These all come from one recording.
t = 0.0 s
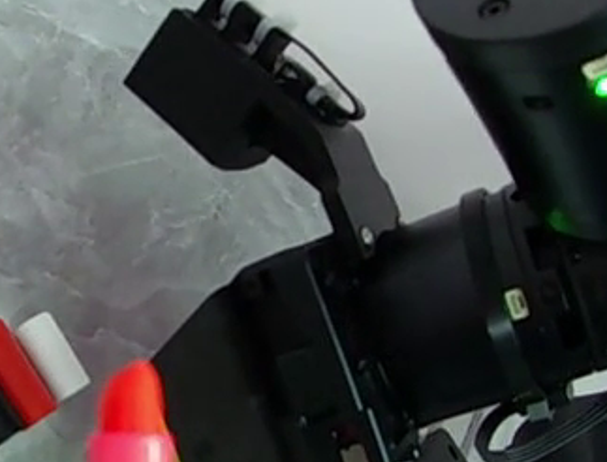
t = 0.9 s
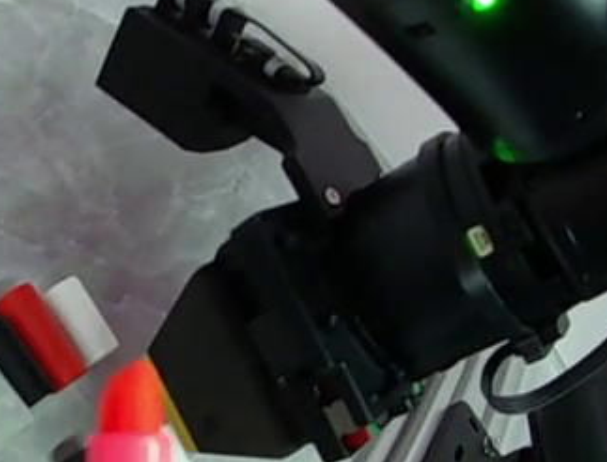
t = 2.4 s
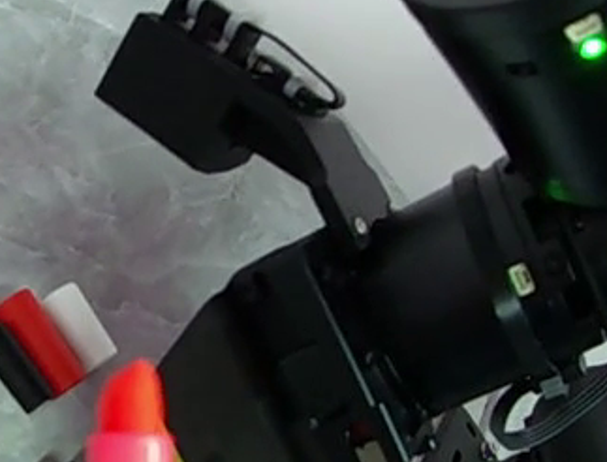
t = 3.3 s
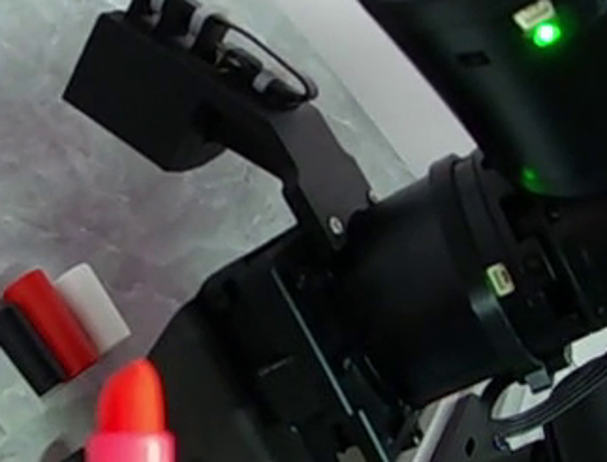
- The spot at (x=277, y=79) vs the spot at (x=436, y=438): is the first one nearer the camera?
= yes
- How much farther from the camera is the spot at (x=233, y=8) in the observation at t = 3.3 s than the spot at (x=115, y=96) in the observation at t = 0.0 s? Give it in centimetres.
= 11.4
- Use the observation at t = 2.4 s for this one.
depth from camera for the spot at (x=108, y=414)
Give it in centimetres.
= 7.2
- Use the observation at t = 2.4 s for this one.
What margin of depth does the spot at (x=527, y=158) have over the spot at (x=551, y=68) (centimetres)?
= 3.3
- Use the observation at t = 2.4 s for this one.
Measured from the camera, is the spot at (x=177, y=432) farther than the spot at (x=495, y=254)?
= yes
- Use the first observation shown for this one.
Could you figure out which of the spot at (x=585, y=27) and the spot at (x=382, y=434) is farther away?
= spot at (x=382, y=434)
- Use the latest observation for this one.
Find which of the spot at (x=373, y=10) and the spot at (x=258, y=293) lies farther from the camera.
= spot at (x=258, y=293)
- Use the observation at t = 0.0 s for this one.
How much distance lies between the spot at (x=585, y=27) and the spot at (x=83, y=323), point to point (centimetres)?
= 23.7
